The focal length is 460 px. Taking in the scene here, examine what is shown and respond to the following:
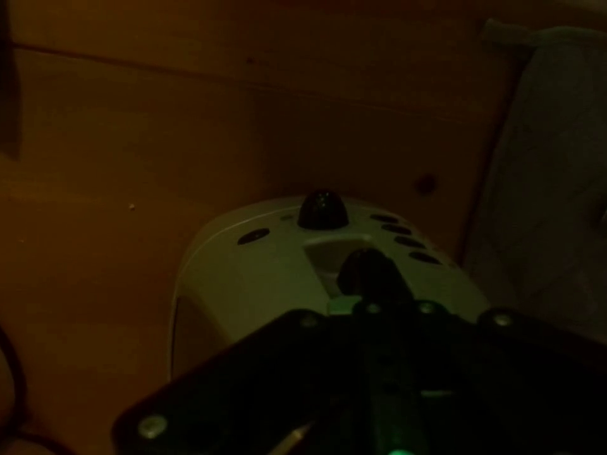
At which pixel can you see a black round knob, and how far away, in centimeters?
(324, 212), 23.4 centimeters

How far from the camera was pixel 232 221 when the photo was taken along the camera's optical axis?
0.270 m

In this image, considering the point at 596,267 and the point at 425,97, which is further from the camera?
the point at 596,267

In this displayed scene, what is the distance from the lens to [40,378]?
0.296 meters

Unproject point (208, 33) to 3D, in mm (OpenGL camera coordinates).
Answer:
(-52, 107, -256)

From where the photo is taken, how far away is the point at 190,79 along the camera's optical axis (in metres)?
0.261

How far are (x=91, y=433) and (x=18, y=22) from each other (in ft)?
0.862

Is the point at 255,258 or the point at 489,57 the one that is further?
the point at 489,57

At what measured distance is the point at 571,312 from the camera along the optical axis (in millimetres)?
383

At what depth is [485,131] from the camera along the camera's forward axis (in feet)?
1.036

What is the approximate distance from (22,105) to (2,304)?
0.395ft

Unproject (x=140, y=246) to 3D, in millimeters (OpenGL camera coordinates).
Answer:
(-101, -12, -285)

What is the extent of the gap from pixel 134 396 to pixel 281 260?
183 mm

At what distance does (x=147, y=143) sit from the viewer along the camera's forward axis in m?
0.267

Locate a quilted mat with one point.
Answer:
(587,164)

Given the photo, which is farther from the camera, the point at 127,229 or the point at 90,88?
the point at 127,229

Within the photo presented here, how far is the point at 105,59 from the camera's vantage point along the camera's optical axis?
0.247 metres

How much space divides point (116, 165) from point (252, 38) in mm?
107

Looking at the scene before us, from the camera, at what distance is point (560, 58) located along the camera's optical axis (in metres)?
0.302
